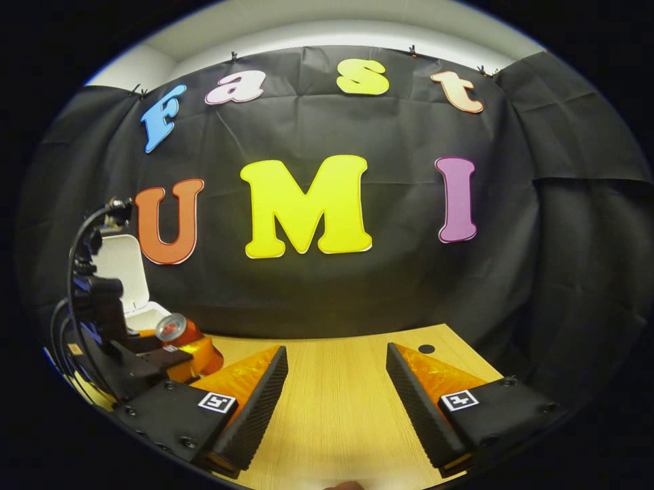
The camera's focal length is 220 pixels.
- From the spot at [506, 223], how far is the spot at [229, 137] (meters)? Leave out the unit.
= 0.99
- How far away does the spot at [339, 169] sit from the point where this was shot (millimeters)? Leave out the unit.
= 578
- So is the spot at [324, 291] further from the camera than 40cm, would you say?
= yes
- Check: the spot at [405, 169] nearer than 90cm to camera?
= yes
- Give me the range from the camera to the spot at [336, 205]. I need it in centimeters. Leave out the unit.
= 59
